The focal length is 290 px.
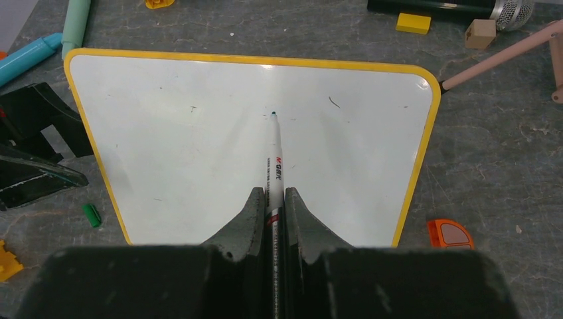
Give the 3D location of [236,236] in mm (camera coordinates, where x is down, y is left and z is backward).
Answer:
(23, 13, -85)

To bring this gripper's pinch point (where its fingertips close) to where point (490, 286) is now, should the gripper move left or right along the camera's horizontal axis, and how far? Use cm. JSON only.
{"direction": "right", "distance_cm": 2.5}

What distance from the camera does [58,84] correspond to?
546 mm

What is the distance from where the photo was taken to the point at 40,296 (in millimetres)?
32

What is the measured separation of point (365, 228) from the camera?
0.29m

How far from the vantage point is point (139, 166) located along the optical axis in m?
0.31

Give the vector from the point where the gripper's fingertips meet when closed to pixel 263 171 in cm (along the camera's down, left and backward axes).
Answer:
(-0.7, 1.5, -13.6)

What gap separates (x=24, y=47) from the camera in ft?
1.78

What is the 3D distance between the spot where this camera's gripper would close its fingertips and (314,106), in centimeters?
12.0

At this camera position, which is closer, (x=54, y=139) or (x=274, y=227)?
(x=274, y=227)

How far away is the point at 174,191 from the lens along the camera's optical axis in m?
0.32

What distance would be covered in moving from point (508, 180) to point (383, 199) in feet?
0.80

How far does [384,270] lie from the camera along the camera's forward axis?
33mm

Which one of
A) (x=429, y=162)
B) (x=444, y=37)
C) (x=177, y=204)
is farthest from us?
(x=444, y=37)

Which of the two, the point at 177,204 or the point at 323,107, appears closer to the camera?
the point at 323,107

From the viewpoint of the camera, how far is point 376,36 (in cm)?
48.1

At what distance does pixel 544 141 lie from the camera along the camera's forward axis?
0.40 m

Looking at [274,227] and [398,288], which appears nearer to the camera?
[398,288]

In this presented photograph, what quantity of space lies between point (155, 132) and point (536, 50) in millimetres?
557

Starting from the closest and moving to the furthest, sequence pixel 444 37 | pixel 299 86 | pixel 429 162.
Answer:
pixel 299 86
pixel 429 162
pixel 444 37

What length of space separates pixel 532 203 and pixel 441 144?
13.4 cm

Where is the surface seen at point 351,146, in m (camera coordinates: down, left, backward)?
(-0.013, -0.064, -0.258)

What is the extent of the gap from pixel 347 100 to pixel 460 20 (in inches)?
14.30

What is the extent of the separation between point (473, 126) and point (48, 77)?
29.80 inches

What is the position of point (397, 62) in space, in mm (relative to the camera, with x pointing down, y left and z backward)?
(-158, -190, -462)

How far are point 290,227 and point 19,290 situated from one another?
561 millimetres

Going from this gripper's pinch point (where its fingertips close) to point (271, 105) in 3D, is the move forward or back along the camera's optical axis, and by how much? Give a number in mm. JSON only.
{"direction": "forward", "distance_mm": 103}
